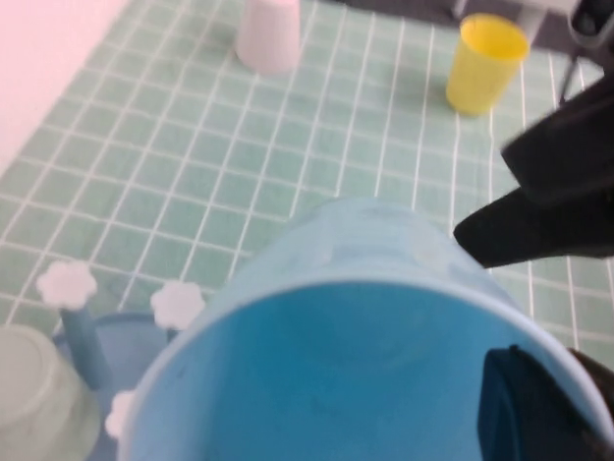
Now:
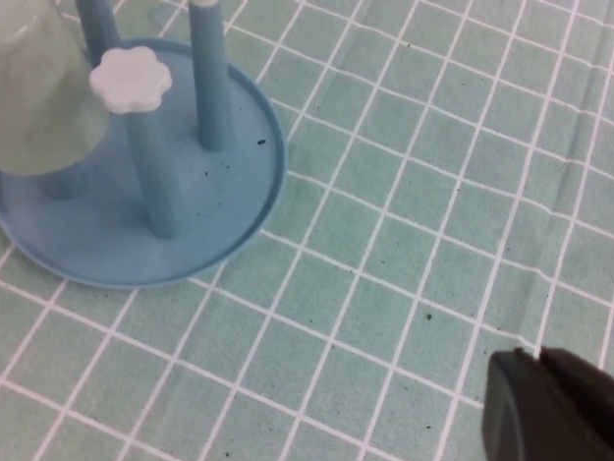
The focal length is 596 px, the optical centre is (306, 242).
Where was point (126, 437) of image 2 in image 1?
out of view
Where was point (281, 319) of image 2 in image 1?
out of view
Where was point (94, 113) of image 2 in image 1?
[92, 422]
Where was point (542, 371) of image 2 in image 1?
on the gripper
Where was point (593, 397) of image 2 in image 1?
on the gripper
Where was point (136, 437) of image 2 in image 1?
out of view
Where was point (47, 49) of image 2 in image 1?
[59, 397]
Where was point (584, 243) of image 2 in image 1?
hidden
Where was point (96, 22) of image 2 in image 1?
[83, 339]
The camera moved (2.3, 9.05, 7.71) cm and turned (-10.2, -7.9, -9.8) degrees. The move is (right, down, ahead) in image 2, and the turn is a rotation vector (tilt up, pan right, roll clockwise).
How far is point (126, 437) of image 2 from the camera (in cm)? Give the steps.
In image 1: out of view, so can't triangulate
Depth ~ 31.5 cm
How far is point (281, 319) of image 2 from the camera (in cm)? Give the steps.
In image 1: out of view, so can't triangulate
Depth ~ 35.0 cm
